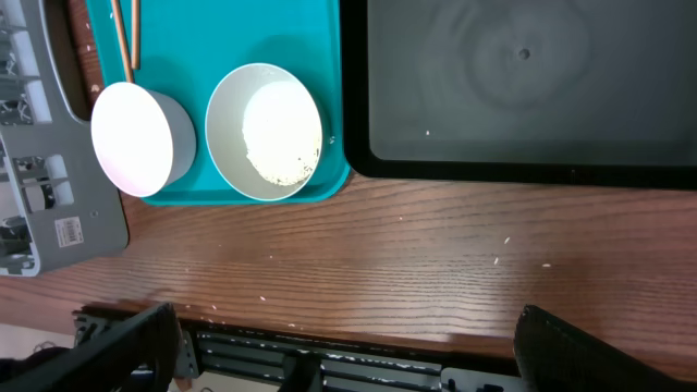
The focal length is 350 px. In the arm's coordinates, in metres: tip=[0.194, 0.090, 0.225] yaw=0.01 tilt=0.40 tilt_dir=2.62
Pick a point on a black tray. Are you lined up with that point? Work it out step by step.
Black tray: pixel (664, 170)
Where the gripper would land: (437, 180)
Offset right in the picture ≈ 0.156 m
Offset up in the picture ≈ 0.016 m
Picture right, in the arm's axes = (cos(yaw), sin(yaw)) = (cos(0.01), sin(0.01)) = (1.000, 0.010)
Picture up, in the arm's axes = (-sin(yaw), cos(yaw)) = (-0.010, 1.000)
Move = offset right × picture right + offset up × picture up = 0.156 × (1.000, 0.010) + 0.016 × (-0.010, 1.000) = (0.156, 0.018) m
Target = tip + move = (0.194, 0.090) + (0.156, 0.018) = (0.350, 0.108) m
Distance to move = √(0.156² + 0.018²) = 0.157 m
Lined up (within 0.02 m)? 0.157 ≥ 0.02, so no
